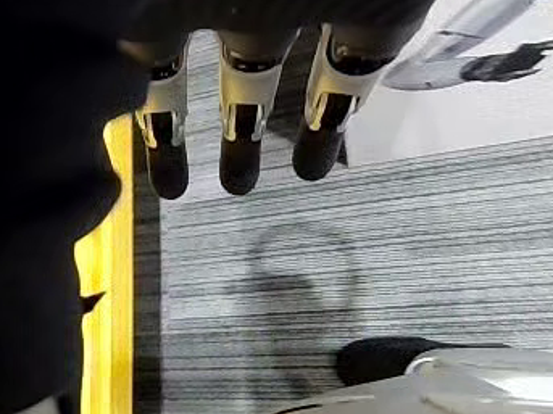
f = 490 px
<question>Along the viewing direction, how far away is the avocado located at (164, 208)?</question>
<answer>not in view</answer>
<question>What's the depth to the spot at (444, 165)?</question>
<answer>0.577 metres</answer>
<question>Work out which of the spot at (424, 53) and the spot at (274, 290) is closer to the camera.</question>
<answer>the spot at (424, 53)</answer>
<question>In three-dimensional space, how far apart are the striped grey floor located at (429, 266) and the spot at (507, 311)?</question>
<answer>0.086 metres</answer>
